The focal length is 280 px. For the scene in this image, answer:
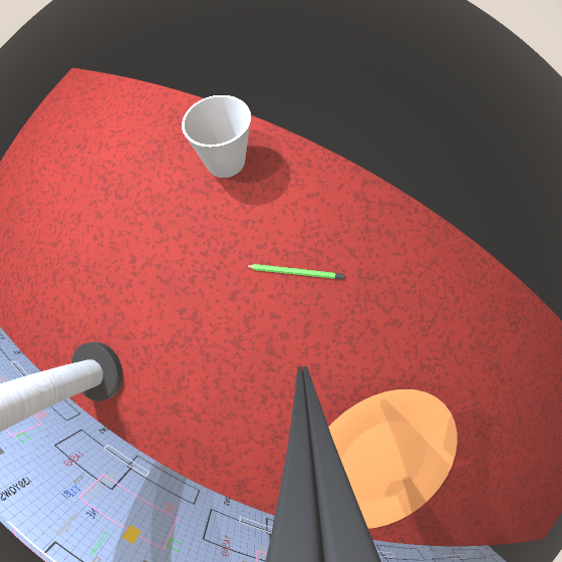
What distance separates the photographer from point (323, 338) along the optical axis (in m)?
0.38

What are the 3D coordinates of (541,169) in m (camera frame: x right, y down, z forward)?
(1.984, -0.852, 1.384)

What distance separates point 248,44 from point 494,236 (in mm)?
1872

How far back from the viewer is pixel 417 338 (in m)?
0.39

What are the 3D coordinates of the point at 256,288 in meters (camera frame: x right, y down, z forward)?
(-0.034, 0.010, 0.387)

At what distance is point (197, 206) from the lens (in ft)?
1.30

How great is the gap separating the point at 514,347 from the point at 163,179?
69.1 cm

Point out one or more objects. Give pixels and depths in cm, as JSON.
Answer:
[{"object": "plate", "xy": [395, 452], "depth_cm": 36.2}, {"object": "cup", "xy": [216, 128], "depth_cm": 36.7}, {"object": "pencil", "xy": [296, 271], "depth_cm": 38.5}]

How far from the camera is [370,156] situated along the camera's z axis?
49.91 inches

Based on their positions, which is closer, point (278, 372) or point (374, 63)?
point (278, 372)

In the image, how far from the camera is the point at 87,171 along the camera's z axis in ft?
1.30

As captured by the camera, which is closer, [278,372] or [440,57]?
[278,372]

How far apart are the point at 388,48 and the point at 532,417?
7.186 feet

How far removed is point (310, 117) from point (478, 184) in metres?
1.03

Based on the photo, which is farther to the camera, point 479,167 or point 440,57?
point 440,57

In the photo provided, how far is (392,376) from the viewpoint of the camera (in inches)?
15.02

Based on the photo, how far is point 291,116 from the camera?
127.2 centimetres

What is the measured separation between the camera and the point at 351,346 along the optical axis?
384 mm
